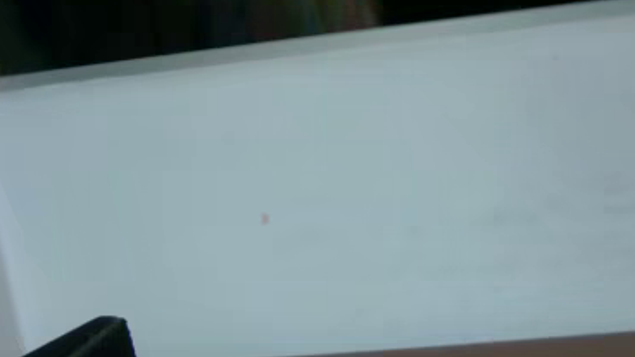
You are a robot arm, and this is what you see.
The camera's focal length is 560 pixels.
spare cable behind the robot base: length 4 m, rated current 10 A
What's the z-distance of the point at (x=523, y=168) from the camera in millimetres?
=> 617 millimeters
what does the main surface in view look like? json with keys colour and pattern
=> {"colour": "white, slightly bluish", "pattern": "mostly plain"}
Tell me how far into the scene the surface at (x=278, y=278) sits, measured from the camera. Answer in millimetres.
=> 706 millimeters
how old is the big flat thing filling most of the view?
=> can't tell from a photo
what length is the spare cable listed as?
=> The spare cable is listed as 4 m long.
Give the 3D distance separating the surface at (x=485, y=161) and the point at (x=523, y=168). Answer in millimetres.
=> 44 millimeters
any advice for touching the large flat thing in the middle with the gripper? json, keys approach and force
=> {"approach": "slowly, avoid scraping the face with the finger tip", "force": "light until the material is known"}
